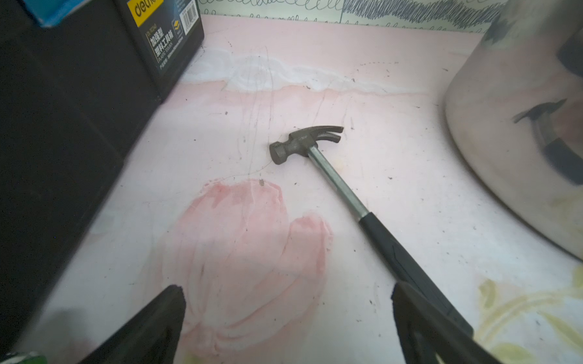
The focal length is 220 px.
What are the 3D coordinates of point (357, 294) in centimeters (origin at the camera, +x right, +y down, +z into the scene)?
(4.1, 6.5, 14.0)

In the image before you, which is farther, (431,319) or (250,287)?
(250,287)

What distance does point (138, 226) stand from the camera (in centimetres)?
15.3

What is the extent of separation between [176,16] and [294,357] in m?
0.28

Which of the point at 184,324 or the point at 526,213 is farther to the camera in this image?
the point at 526,213

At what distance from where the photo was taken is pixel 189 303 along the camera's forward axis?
132 mm

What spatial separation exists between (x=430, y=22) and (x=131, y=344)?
0.50 meters

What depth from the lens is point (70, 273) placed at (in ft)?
0.44

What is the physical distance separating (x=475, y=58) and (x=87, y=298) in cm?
34.2

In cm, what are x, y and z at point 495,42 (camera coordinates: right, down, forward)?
(16.6, -10.7, 17.7)

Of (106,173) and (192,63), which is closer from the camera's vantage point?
(106,173)

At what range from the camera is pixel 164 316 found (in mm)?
81

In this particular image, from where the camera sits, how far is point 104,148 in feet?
0.49

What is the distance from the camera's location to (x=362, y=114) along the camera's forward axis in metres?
0.23

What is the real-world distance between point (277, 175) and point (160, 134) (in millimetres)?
114

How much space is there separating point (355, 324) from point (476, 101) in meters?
0.19

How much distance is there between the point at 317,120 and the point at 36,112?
18.9 cm

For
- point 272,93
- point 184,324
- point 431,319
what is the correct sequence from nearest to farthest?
point 431,319 < point 184,324 < point 272,93

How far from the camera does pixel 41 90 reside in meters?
0.10

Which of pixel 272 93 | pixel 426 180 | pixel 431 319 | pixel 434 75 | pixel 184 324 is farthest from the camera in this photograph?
pixel 434 75

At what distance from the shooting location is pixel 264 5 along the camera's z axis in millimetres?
346

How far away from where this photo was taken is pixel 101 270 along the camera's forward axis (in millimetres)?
137

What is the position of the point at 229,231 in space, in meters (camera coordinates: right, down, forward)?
(-0.044, 0.032, 0.155)
